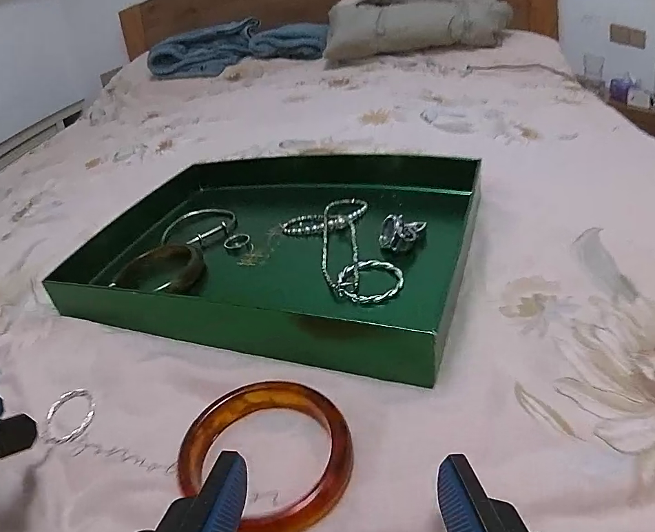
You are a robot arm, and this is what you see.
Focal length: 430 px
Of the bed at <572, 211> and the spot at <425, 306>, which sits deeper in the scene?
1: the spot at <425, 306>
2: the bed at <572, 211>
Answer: 2
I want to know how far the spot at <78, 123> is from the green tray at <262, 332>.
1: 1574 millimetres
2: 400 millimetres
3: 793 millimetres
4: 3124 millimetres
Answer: 1
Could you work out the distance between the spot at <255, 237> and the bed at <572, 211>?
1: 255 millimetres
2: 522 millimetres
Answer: 1
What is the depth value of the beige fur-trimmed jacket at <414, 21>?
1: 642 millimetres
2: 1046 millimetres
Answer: 2
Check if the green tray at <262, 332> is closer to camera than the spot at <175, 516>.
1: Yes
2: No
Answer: 2
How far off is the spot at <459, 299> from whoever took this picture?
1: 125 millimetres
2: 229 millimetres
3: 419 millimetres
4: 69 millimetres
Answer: 2
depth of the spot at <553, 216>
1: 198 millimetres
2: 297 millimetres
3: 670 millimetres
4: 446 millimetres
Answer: 2
